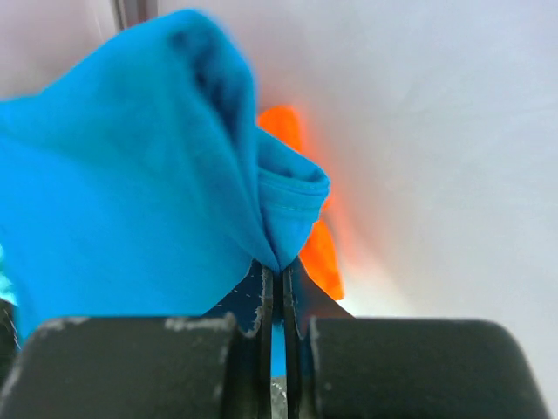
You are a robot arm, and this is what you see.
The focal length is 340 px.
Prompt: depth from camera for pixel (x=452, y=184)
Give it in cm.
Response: I'd estimate 16.6 cm.

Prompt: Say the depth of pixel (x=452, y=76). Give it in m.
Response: About 0.135 m from the camera.

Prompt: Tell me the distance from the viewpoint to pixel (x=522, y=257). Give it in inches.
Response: 6.3 in.

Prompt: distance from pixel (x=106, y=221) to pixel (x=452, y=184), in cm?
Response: Roughly 19.2 cm in a straight line.

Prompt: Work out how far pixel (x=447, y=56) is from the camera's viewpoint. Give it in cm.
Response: Pixel (x=447, y=56) sits about 13.2 cm away.

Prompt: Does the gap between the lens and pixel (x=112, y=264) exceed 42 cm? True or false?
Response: False

